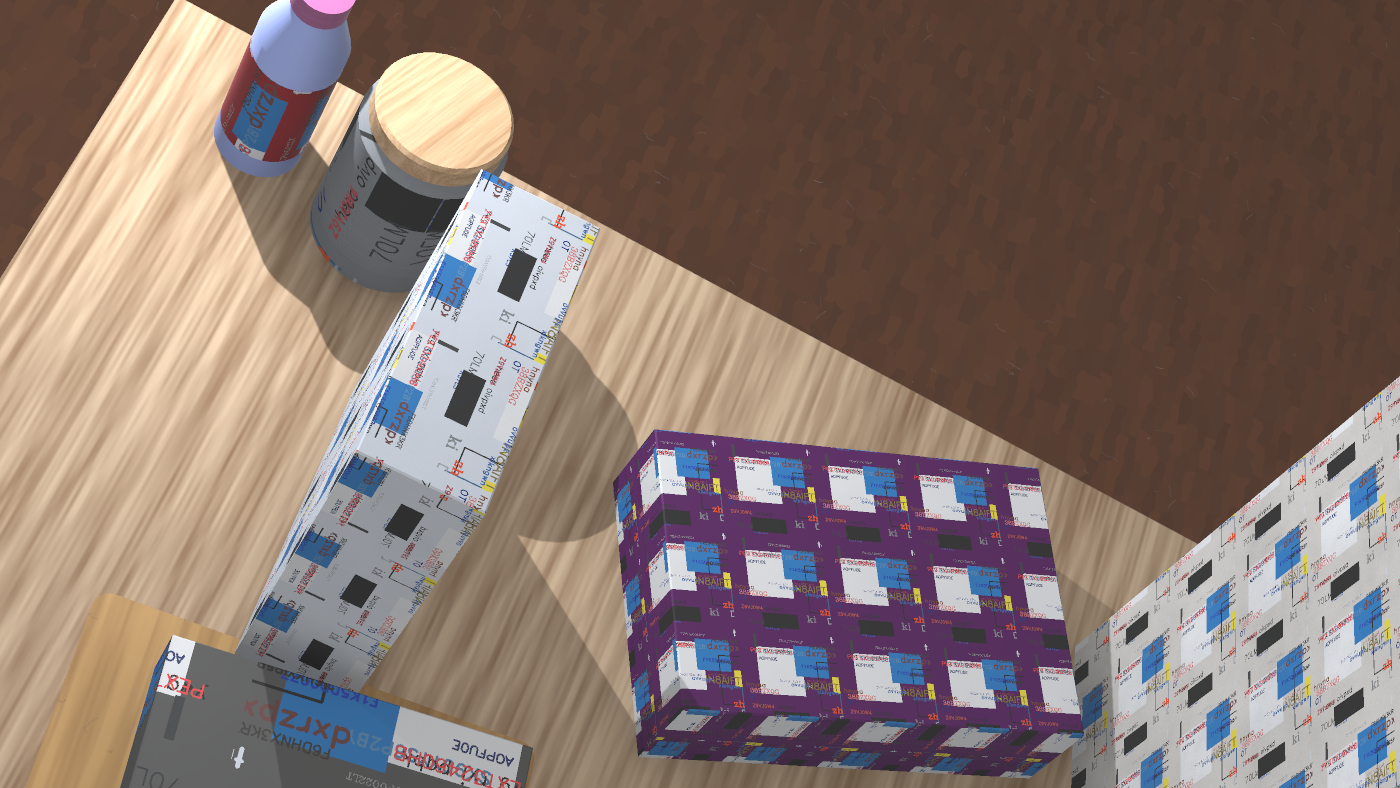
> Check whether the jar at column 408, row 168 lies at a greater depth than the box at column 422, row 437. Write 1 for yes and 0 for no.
1
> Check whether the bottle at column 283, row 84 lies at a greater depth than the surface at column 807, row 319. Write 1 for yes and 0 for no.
0
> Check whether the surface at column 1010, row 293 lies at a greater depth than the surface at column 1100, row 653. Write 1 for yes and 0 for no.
1
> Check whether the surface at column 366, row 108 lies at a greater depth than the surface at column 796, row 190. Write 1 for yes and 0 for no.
0
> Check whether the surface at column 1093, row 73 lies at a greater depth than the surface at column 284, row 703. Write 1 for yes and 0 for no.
1
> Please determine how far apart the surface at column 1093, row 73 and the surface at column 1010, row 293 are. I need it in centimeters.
The distance separating the surface at column 1093, row 73 and the surface at column 1010, row 293 is roughly 31 cm.
